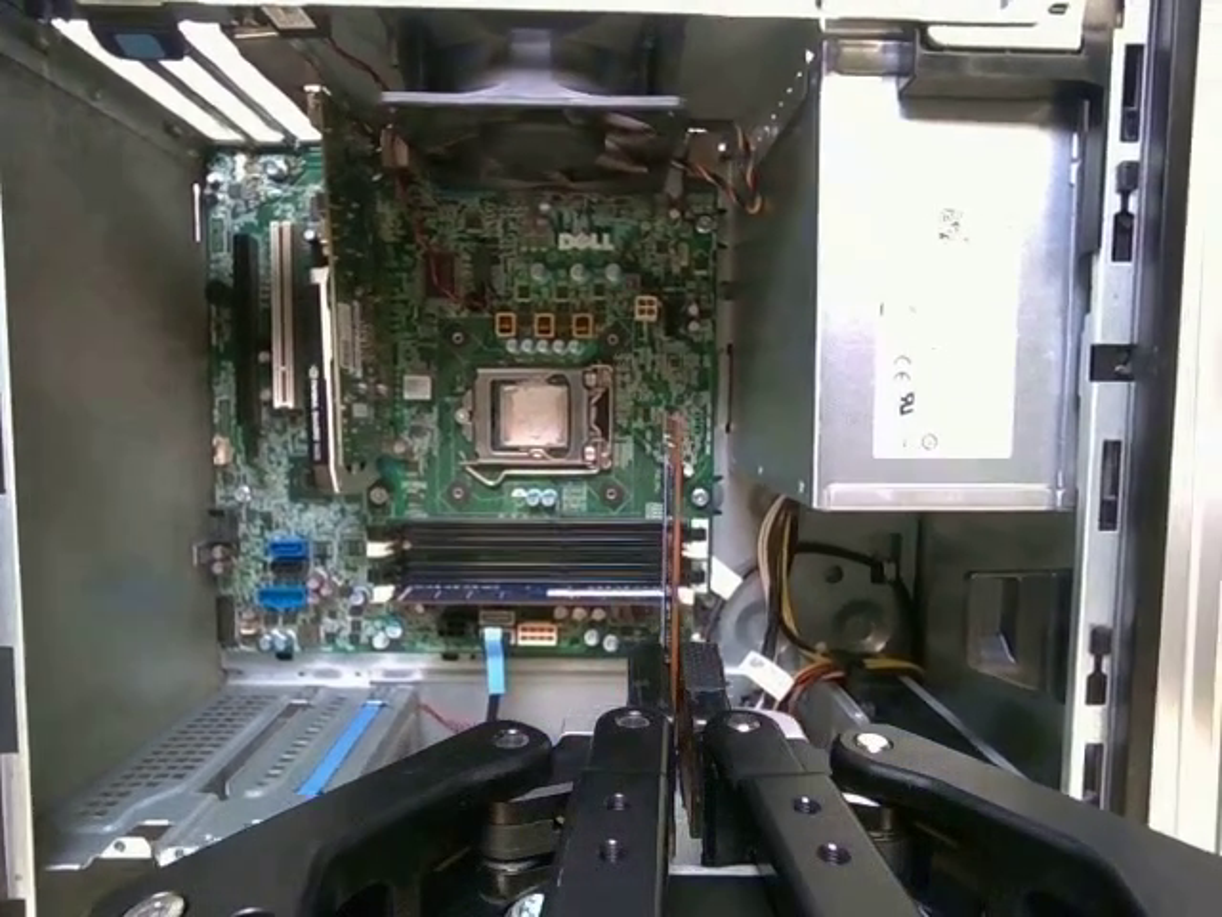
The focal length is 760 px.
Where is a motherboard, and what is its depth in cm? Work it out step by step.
Pixel: (455, 371)
Edge pixels: (213, 379), (715, 387)
Size in pixels = √((715 − 213)² + (387 − 379)²) = 502 px
True size ≈ 24.4 cm
Distance = focal length × true size ÷ size in pixels = 760 × 24.4 ÷ 502 = 36.9 cm
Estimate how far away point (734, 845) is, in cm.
10.3
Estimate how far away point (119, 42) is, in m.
0.228
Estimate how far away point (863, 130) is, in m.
0.222
